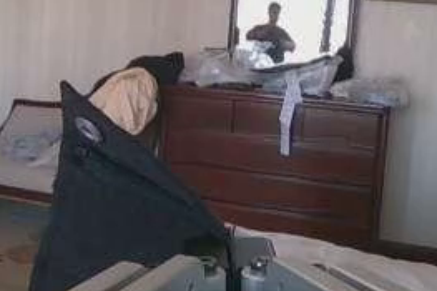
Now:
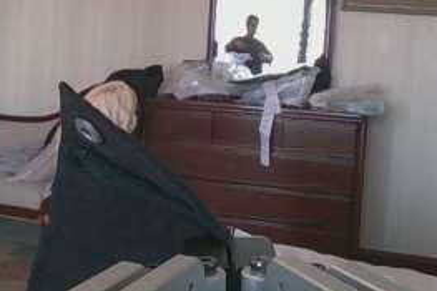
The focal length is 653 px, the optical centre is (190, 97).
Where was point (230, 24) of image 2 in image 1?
[252, 11]
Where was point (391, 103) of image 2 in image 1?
[414, 94]
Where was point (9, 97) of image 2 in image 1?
[30, 81]
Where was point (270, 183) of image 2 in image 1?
[289, 173]
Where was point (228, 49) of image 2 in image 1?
[250, 36]
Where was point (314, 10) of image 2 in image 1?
out of view
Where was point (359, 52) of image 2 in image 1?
[383, 42]
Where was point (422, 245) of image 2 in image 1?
out of view
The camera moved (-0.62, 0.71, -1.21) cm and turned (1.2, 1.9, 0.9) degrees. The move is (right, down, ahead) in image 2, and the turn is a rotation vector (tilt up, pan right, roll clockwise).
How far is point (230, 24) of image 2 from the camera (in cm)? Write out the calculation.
In image 1: (252, 11)
Lens distortion: small
Corrected for the turn = (252, 11) rotated by (-1.2, -1.9, -0.9) degrees = (229, 24)
Disparity in x = 229 - 230 = -1 px, too small to triangulate
Depth by eye ≈ 375.7 cm
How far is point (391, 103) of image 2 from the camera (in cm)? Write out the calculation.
In image 1: (414, 94)
Lens distortion: small
Corrected for the turn = (414, 94) rotated by (-1.2, -1.9, -0.9) degrees = (390, 104)
Disparity in x = 390 - 391 = -1 px, too small to triangulate
Depth by eye ≈ 357.5 cm
